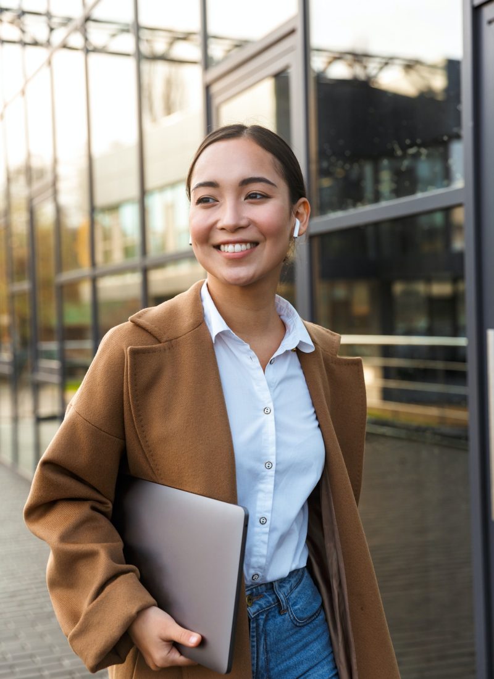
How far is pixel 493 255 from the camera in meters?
3.01

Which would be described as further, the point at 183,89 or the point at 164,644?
the point at 183,89

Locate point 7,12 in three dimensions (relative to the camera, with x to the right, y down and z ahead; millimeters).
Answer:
(-3046, -4159, 10633)

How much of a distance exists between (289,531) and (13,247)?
36.5 feet

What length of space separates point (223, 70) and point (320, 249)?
1540 mm

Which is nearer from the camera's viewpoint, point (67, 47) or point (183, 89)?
point (183, 89)

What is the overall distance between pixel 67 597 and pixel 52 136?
8.64 m

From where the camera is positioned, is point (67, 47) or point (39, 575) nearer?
point (39, 575)

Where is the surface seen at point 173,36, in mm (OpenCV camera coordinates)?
(-546, -2247, 6199)

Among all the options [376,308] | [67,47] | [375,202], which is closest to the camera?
[375,202]

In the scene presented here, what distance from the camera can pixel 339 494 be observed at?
1881mm

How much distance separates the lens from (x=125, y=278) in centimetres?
735

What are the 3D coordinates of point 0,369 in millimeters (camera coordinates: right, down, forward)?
(-3744, 455, 12711)

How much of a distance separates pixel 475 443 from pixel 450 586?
2.19 m

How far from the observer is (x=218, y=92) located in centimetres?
538

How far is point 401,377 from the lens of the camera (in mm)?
9734

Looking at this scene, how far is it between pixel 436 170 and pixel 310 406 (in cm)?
213

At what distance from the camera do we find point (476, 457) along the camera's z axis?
3125 millimetres

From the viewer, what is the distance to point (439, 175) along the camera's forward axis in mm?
3660

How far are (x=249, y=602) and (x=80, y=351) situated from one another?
739 centimetres

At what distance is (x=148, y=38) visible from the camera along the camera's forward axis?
671cm

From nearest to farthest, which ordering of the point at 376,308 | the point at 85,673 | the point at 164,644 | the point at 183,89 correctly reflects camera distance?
the point at 164,644 < the point at 85,673 < the point at 183,89 < the point at 376,308

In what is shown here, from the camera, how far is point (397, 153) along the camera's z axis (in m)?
4.01
